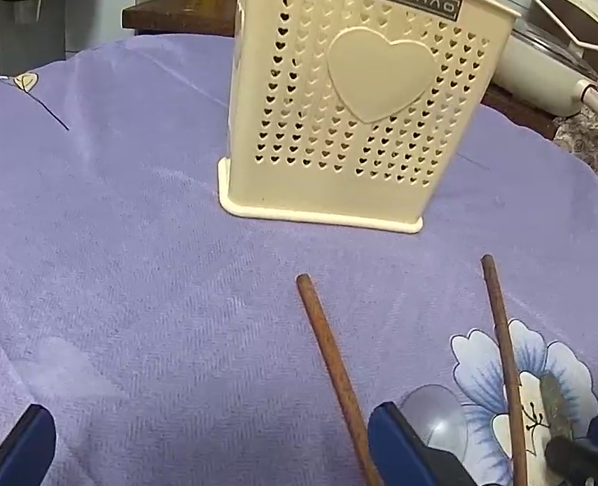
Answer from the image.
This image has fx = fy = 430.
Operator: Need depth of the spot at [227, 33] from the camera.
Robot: About 65.7 centimeters from the camera.
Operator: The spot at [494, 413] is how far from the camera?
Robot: I'd say 18.5 centimeters.
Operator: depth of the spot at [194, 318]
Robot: I'd estimate 18.5 centimeters.
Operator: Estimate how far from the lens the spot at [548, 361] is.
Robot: The depth is 21.8 centimeters.
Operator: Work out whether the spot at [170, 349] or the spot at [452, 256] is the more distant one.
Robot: The spot at [452, 256], I'd say.
